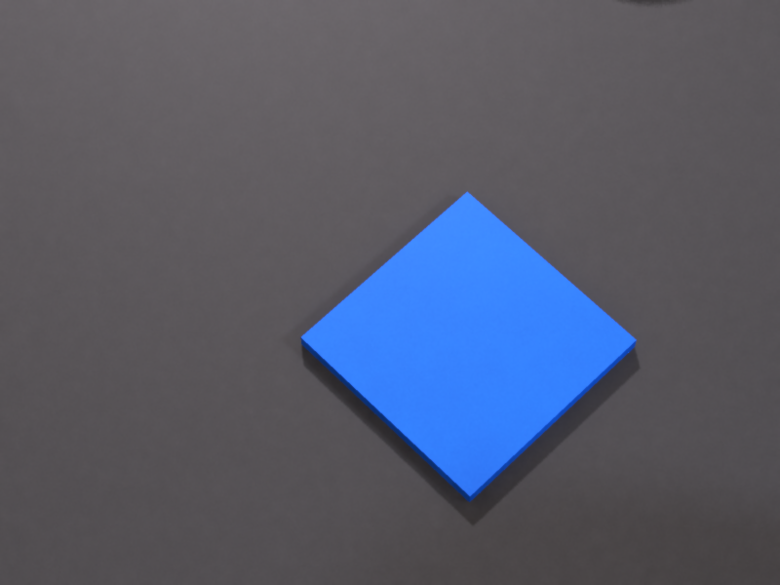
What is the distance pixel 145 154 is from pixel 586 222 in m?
0.107

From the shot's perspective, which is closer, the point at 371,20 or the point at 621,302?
the point at 621,302

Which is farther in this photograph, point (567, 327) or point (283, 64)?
point (283, 64)

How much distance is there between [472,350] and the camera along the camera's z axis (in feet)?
1.556

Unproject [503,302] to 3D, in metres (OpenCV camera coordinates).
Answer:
(0.026, 0.002, 0.479)

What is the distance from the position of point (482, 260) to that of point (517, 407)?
0.123 feet

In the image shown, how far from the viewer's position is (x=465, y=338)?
475 millimetres

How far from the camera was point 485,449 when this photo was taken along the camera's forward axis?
463 millimetres

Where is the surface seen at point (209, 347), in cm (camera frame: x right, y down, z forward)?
(-4.1, 1.3, 47.9)

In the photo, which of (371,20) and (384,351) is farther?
(371,20)

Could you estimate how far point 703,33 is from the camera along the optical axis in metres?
0.516

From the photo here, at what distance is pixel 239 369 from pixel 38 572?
6.4 centimetres

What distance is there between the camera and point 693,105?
19.97 inches

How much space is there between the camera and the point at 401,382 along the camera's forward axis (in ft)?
1.544

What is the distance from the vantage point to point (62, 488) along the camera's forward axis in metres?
0.463

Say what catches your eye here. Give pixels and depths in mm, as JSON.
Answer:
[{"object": "tile", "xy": [468, 345], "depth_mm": 475}]

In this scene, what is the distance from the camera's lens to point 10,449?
0.467 m

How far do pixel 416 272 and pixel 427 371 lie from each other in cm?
2.5
